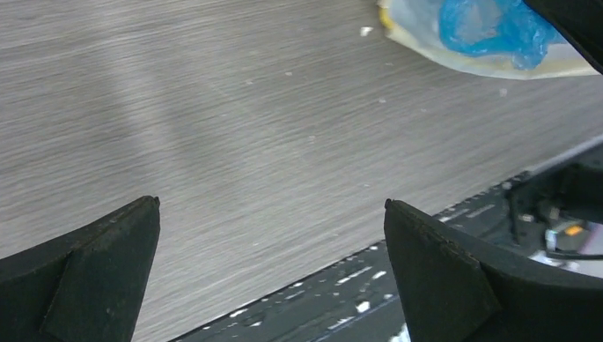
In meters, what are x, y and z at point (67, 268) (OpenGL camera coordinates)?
(-0.052, -0.022, -0.081)

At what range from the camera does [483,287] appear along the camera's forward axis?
82mm

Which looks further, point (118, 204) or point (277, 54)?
point (277, 54)

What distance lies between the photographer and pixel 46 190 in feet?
0.788

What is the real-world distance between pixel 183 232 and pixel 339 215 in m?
0.138

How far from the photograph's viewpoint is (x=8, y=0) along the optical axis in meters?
0.215

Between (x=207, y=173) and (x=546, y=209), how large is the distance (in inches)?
15.69

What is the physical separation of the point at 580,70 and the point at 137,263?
349 mm

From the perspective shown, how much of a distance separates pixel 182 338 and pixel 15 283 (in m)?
0.262

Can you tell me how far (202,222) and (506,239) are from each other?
1.153ft

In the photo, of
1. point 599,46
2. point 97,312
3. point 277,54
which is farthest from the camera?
point 277,54

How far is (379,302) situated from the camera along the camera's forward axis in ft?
1.249

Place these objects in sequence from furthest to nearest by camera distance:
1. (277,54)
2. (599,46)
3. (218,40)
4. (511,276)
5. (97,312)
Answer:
(277,54)
(218,40)
(599,46)
(97,312)
(511,276)

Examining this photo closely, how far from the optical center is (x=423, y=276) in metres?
0.113

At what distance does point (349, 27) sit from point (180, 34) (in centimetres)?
14.3

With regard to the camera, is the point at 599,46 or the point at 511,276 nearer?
the point at 511,276

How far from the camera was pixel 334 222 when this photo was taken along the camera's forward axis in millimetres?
345

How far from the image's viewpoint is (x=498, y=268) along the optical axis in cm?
8.0

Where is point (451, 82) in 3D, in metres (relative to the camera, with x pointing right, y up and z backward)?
(0.147, 0.088, -0.382)

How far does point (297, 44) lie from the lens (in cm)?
30.3

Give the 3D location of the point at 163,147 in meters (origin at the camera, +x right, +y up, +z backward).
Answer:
(-0.100, 0.017, -0.269)

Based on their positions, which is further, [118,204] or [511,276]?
[118,204]

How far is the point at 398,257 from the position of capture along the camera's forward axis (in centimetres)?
13.5
